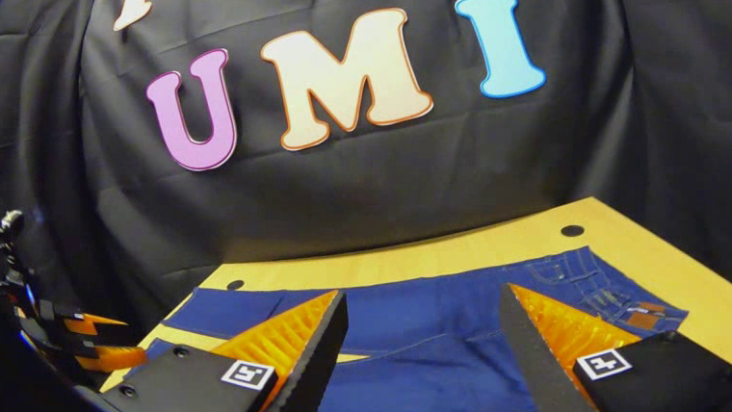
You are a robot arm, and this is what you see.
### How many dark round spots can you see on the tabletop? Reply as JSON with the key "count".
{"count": 2}

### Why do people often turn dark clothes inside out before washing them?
It helps protect the outer side from fading and rubbing in the wash.

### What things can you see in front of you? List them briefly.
Jeans, table, black curtain, colourful letters, gripper fingers, another gripper at the left

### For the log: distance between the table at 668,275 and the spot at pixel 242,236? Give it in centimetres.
Around 96.7 centimeters, point to point.

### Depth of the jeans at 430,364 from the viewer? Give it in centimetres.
36.4 centimeters from the camera.

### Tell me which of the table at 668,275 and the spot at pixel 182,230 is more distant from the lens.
The more distant is the spot at pixel 182,230.

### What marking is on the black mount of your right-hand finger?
It has a square black-and-white printed tag on it.

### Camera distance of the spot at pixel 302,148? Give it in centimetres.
About 71.0 centimeters.

